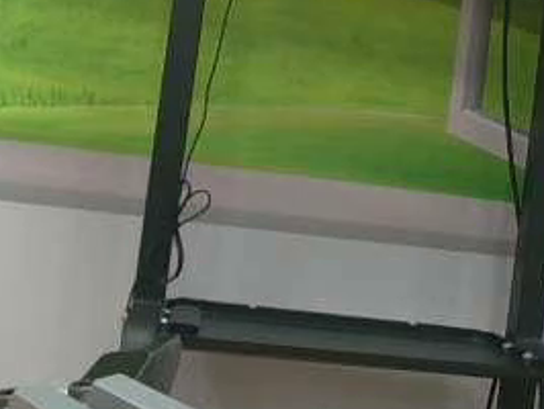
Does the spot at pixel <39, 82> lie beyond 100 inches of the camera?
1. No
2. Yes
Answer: 1. No
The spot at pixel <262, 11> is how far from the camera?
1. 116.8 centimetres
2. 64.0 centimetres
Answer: 1. 116.8 centimetres
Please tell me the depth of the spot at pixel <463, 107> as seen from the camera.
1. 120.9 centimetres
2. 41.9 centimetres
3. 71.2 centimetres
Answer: 1. 120.9 centimetres
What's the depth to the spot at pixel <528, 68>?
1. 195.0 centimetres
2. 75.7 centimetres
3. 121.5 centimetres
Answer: 3. 121.5 centimetres
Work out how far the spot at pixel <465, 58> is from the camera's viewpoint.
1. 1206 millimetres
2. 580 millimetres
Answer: 1. 1206 millimetres
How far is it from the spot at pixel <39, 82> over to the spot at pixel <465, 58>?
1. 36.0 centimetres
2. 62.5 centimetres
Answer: 2. 62.5 centimetres
